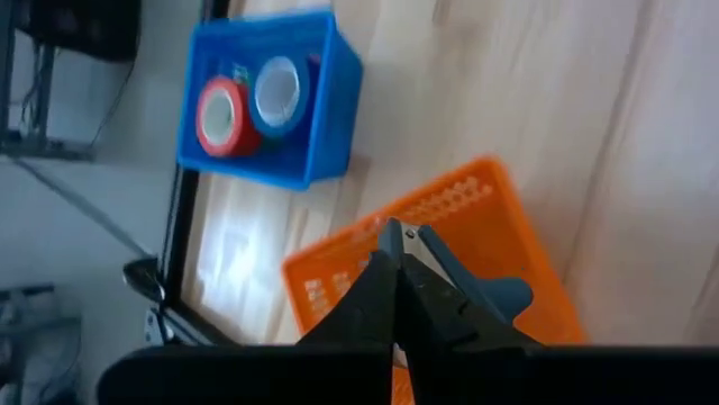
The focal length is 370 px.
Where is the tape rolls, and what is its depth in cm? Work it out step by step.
Pixel: (240, 132)
Opposite edges: (212, 78), (234, 155)
Span in the image = √((234 - 212)² + (155 - 78)²) = 80 px
Actual span ≈ 6.4 cm
Depth = focal length · actual span / span in the image = 370 · 6.4 / 80 = 29.6 cm
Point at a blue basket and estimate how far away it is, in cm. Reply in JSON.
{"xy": [326, 113], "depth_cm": 23.7}
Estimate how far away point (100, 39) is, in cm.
199.8
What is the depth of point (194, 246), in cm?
39.1
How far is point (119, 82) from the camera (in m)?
2.13
